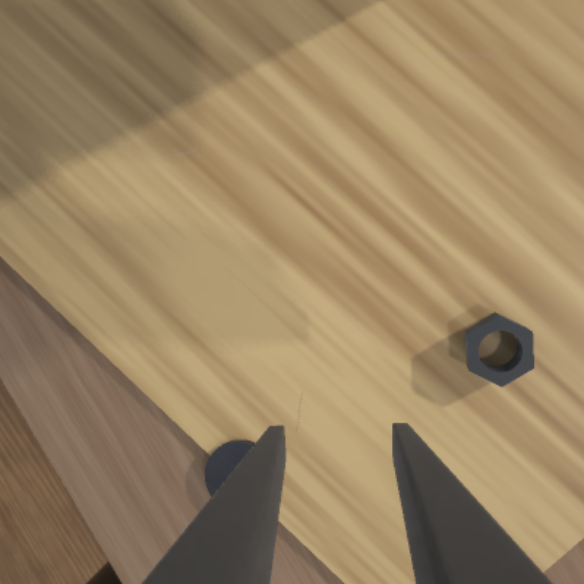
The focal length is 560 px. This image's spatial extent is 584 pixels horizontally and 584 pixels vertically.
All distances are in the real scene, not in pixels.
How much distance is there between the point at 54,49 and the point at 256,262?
0.281ft

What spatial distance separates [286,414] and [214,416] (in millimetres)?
22

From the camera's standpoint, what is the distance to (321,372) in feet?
0.521

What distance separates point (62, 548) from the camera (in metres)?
0.993

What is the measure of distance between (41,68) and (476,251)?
135 mm

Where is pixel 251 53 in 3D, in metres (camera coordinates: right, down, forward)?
(-0.011, -0.065, 0.157)

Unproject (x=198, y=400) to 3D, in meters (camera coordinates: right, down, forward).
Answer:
(-0.028, 0.032, 0.168)

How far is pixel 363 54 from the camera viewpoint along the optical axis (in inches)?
5.91

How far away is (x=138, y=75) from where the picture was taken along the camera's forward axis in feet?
0.540

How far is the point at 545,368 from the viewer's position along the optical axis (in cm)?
14.5

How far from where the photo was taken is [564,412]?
0.145m

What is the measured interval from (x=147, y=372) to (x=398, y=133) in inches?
3.94

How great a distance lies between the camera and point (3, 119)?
0.175 m

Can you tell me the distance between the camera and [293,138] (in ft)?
0.512
